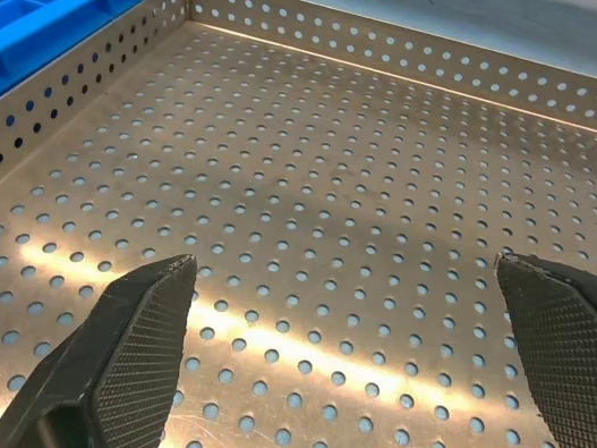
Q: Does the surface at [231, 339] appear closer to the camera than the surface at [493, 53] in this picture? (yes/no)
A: Yes.
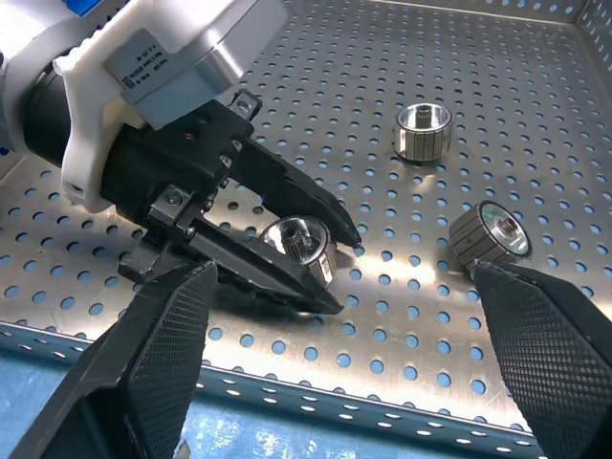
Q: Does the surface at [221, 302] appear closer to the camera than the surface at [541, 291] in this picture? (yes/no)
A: No.
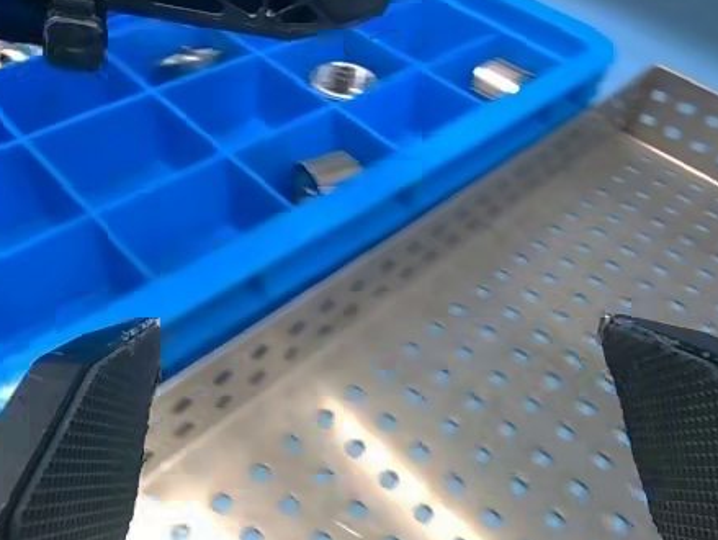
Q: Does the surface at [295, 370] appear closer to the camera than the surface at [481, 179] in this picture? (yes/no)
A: Yes.
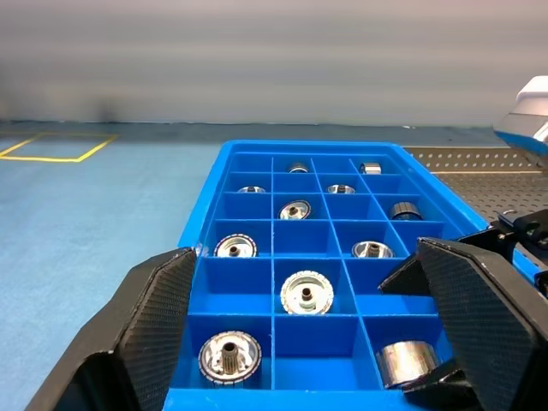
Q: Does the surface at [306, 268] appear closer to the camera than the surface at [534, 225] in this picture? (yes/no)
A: No.
